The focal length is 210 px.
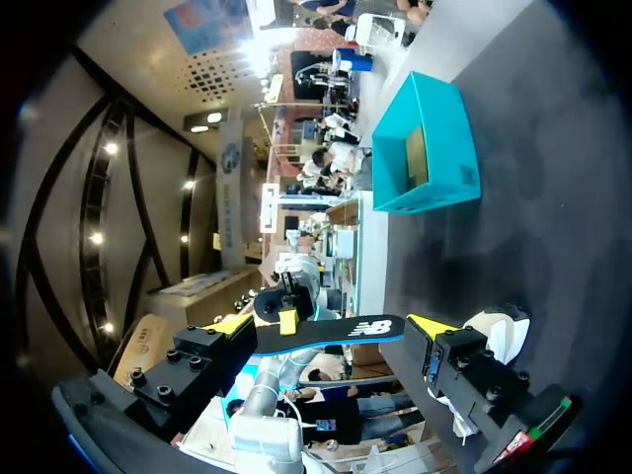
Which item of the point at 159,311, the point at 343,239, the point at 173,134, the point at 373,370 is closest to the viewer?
the point at 343,239

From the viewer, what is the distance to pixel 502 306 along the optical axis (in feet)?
0.900

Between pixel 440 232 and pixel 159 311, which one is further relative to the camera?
pixel 159 311

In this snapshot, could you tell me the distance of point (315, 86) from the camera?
5032 millimetres

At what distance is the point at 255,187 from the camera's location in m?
6.480

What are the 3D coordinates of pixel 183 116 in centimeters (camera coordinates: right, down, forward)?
(-493.5, -425.3, 466.2)

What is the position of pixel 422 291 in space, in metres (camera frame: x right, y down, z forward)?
(0.288, 0.154, 0.598)

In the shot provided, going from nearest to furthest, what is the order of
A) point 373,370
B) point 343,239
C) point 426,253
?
1. point 426,253
2. point 343,239
3. point 373,370

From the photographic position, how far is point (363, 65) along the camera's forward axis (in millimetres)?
3240

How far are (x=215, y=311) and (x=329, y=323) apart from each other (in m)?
6.014

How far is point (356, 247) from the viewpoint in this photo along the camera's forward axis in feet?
4.760

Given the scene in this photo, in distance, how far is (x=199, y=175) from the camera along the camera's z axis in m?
5.722

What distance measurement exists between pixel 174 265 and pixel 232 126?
15.201ft

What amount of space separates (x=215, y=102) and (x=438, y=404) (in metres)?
7.560

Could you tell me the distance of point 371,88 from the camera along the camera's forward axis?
3.311 metres

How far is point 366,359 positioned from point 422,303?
156.6cm

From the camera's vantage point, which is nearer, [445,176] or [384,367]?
[445,176]

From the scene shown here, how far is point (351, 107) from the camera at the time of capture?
460.4cm

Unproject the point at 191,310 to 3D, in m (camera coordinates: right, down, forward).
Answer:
(-3.454, 1.676, 4.112)

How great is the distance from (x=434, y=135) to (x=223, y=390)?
456mm

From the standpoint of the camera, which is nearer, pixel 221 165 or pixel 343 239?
pixel 343 239

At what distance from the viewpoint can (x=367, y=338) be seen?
229mm

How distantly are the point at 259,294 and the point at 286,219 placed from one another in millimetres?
6075
